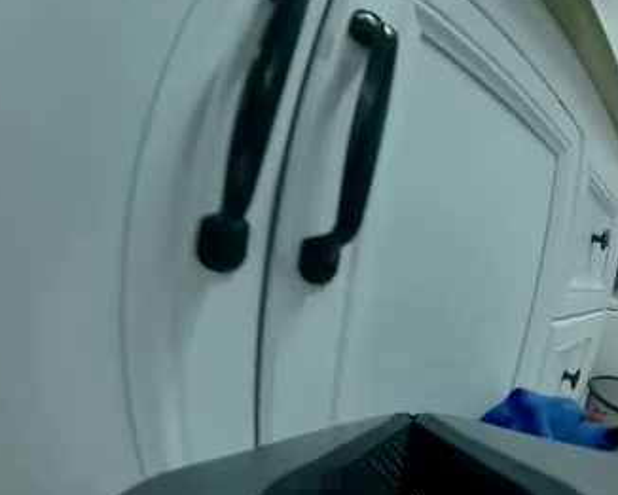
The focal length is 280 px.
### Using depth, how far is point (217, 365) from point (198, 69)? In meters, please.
0.110

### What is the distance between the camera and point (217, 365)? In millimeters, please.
113

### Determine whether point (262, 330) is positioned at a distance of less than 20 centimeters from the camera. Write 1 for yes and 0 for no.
1

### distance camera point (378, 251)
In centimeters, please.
13.5

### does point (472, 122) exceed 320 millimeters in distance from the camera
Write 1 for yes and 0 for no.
0

